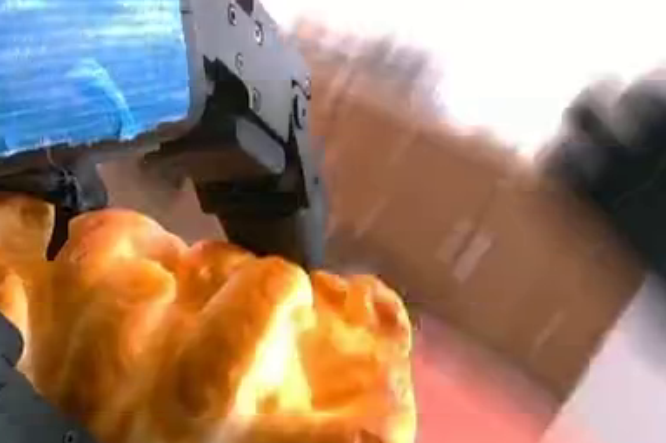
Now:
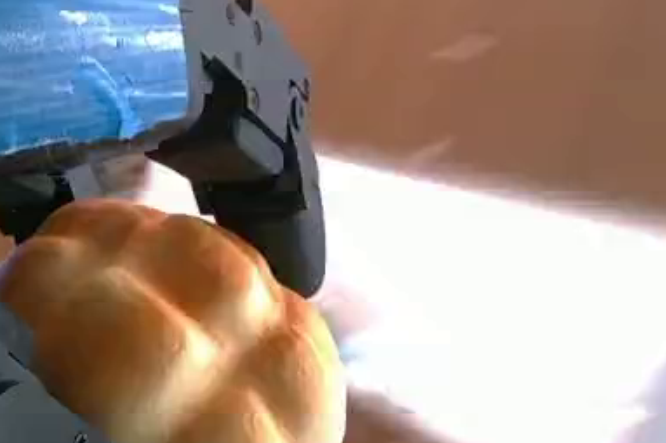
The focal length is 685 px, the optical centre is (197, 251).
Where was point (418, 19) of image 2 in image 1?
out of view
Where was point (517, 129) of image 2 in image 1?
out of view
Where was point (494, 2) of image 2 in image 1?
out of view
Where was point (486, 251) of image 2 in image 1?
out of view
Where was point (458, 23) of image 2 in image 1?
out of view
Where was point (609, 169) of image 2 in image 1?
out of view
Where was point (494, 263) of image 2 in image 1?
out of view
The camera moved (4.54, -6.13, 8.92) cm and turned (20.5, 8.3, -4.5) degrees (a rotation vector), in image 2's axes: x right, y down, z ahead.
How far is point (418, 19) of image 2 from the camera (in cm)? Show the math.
Match in image 1: out of view, so can't triangulate
Estimated depth ≈ 203.5 cm
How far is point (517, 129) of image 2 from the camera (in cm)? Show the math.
Match in image 1: out of view, so can't triangulate
Estimated depth ≈ 174.7 cm
